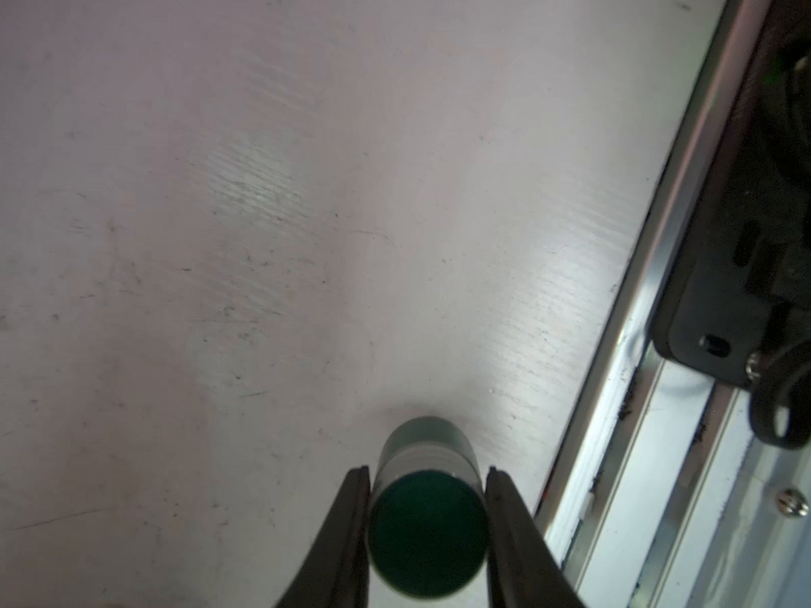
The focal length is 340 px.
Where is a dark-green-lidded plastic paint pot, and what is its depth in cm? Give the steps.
Pixel: (445, 543)
Edges: (370, 510), (484, 504)
Size in the image = √((484 - 370)² + (510 - 504)²) = 114 px
Physical size ≈ 2.6 cm
Depth = focal length × physical size / size in the image = 340 × 2.6 / 114 = 7.8 cm
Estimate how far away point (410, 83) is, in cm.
13.0
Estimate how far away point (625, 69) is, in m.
0.128
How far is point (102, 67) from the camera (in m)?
0.135
